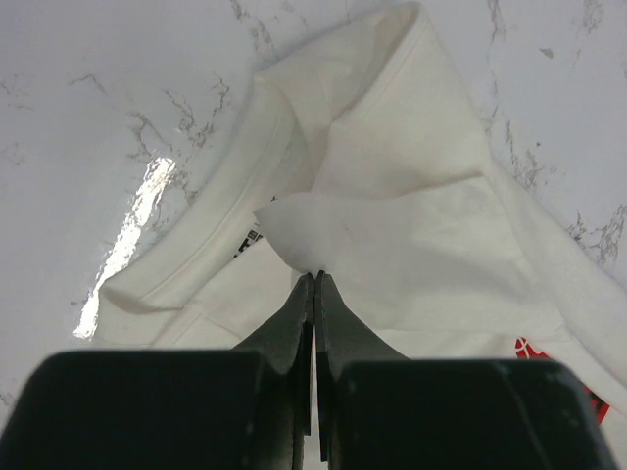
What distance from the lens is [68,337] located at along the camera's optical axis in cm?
22.1

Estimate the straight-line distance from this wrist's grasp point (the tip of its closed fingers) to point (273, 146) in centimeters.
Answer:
10.9

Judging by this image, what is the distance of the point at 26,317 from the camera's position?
213 millimetres

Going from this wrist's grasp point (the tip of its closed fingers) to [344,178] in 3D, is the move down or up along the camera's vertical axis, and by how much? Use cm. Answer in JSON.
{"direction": "up", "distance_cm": 5.4}

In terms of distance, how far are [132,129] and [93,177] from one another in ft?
0.110

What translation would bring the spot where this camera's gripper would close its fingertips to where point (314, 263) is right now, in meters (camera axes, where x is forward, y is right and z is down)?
(0.023, 0.000, -0.006)

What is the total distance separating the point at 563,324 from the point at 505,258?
0.099m

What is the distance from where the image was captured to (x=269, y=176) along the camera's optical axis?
23.0 cm

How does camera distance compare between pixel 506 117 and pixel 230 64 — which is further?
pixel 506 117

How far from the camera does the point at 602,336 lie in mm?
341

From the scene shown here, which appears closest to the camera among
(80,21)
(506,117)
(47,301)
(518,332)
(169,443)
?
(169,443)

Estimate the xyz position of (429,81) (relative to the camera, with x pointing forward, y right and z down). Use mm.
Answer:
(226, 66, -92)

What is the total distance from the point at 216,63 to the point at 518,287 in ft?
0.815

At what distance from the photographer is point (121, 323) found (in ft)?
0.745

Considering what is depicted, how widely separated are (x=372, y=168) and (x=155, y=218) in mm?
133

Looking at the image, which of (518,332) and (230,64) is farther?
(518,332)

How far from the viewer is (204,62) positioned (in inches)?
8.21

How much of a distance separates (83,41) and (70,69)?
0.015 m

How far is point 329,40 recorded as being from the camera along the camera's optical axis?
0.727 feet

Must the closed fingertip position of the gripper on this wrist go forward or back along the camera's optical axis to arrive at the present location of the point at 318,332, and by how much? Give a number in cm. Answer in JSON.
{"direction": "back", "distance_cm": 5.8}

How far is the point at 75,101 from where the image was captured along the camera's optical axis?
0.196m

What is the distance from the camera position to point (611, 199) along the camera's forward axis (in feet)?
1.015

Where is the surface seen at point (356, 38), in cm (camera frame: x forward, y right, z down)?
(22.4, 2.2, -11.7)

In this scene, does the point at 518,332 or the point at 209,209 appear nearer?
the point at 209,209

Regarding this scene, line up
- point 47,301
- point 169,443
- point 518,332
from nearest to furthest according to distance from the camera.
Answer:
point 169,443 → point 47,301 → point 518,332

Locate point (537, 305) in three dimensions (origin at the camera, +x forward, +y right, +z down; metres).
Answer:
(0.283, 0.163, 0.052)

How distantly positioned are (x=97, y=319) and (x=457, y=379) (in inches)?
9.45
